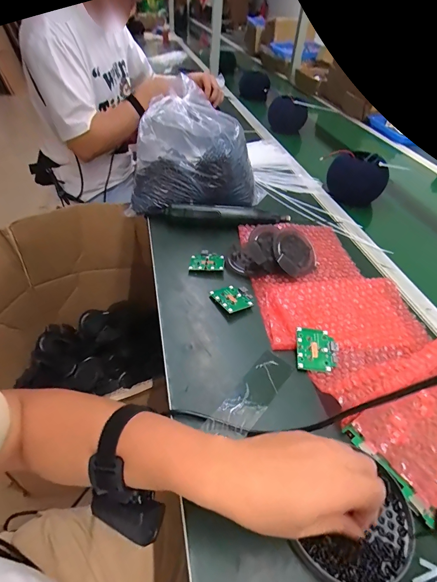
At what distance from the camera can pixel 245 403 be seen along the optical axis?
388mm

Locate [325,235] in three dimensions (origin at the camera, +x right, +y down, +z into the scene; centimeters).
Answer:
(21.7, -11.3, 65.8)

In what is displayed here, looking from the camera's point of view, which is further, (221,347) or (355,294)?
(355,294)

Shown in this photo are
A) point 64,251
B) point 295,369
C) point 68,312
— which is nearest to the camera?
point 295,369

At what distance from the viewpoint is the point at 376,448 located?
345 millimetres

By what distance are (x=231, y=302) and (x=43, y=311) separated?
0.816 m

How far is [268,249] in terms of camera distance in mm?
556

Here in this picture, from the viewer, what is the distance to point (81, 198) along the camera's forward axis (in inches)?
40.19

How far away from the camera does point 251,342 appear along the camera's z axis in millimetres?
457

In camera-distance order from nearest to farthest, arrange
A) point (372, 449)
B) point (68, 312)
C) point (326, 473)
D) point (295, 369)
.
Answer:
point (326, 473) → point (372, 449) → point (295, 369) → point (68, 312)

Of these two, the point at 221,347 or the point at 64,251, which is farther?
the point at 64,251

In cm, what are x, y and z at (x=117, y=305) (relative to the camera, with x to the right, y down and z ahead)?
(-34.9, 4.9, 112.8)

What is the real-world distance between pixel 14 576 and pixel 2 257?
0.780 m

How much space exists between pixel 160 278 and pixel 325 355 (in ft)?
0.917

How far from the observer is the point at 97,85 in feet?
2.755

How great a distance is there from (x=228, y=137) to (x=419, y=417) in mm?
536

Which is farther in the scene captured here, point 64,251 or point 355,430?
point 64,251

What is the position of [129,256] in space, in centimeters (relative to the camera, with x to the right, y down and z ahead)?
(-28.4, -11.1, 104.3)

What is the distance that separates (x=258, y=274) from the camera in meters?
0.557

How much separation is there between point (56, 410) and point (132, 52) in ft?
3.649

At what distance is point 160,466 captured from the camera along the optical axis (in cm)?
25.7

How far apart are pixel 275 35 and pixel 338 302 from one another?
7.919 ft

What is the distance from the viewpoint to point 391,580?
0.870 ft
